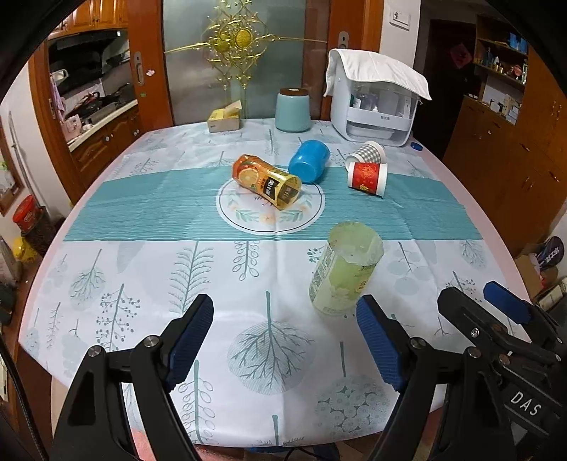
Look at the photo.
Q: Suppose a depth sensor's output is colored so far things are bright and near things are dark. Which of the pale green translucent cup at (343, 269) or the light blue canister shows up darker?
[A] the pale green translucent cup [B] the light blue canister
A: A
Q: To narrow the gap between the checked paper cup at (365, 151) and the orange cup at (266, 181) by nudging only the orange cup at (266, 181), which side of the orange cup at (266, 181) do you touch, right or left, in the camera's view?
[A] left [B] right
A: A
Q: If this photo were rotated 90 degrees counterclockwise, would the checked paper cup at (365, 151) end up below or above the orange cup at (266, 181)?
[A] above [B] below
A: A
Q: Reading the photo row by row from the top, which of the pale green translucent cup at (343, 269) or the orange cup at (266, 181) would you reach first?
[A] the orange cup [B] the pale green translucent cup
A: A
